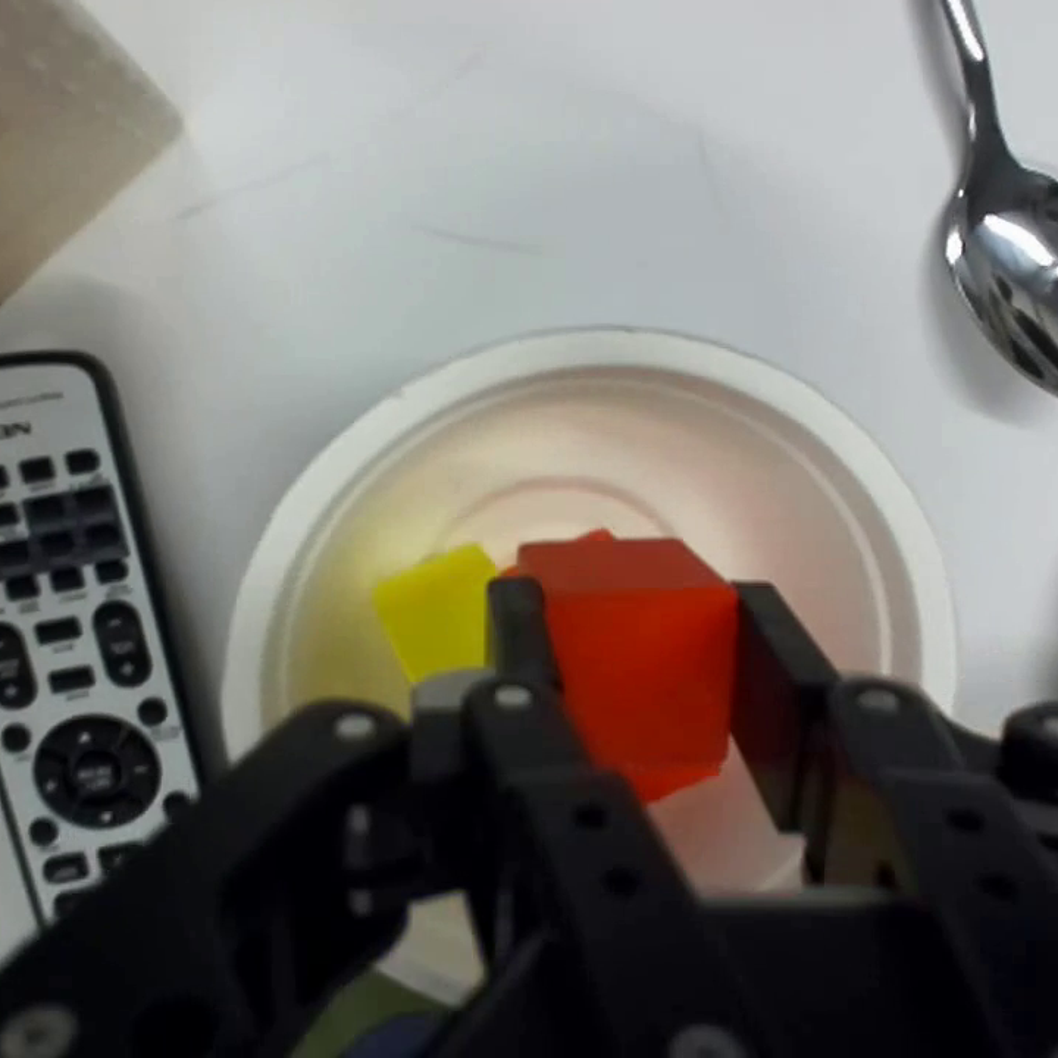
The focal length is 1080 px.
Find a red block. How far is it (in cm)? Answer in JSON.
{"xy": [642, 604], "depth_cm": 15.5}
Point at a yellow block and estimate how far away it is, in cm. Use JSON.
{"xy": [428, 600], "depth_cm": 24.5}
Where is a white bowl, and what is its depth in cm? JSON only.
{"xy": [631, 431], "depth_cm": 25.6}
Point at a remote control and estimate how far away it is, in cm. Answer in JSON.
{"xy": [9, 443], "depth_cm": 24.4}
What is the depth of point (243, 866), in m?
0.10
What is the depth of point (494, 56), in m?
0.25
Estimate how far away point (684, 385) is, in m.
0.22
